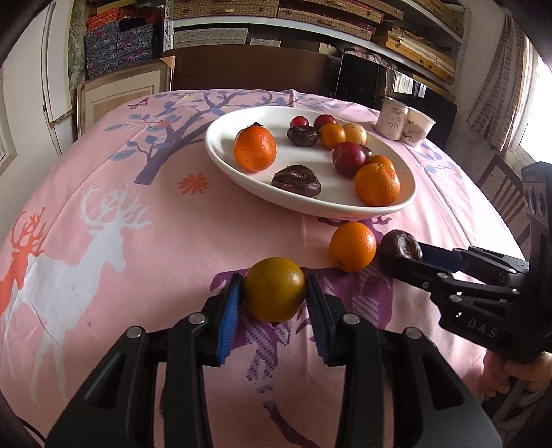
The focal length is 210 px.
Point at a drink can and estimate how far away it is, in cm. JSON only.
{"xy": [392, 119], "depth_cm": 36.3}
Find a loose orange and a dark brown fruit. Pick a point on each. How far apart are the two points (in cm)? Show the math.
Loose orange: pixel (352, 246), depth: about 13.9 cm
Dark brown fruit: pixel (400, 245), depth: about 15.2 cm
Gap in the image plane: about 5.1 cm
Depth gap = 15.2 - 13.9 = 1.3 cm
Distance = sqrt(gap in the image plane^2 + depth gap^2) = sqrt(5.1^2 + 1.3^2) = 5.3 cm
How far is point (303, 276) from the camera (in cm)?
11.7
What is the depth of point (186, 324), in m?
0.071
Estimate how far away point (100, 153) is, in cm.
22.3
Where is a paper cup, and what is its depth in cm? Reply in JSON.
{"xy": [419, 129], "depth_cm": 35.5}
